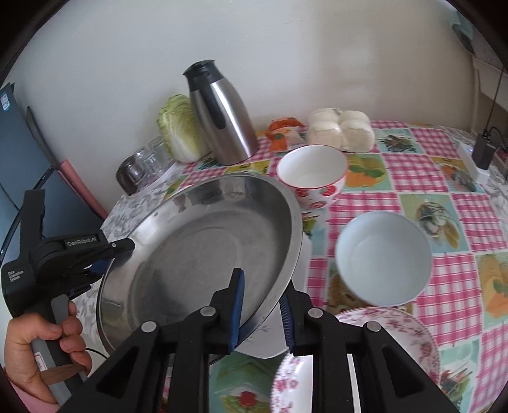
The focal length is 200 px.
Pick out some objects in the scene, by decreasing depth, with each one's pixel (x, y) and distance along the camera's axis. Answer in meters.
- clear drinking glass: [158, 149]; 0.562 m
- orange plastic packet: [284, 134]; 0.412 m
- red rimmed bowl: [316, 174]; 0.330 m
- white bowl: [383, 258]; 0.194 m
- white plate: [268, 341]; 0.183 m

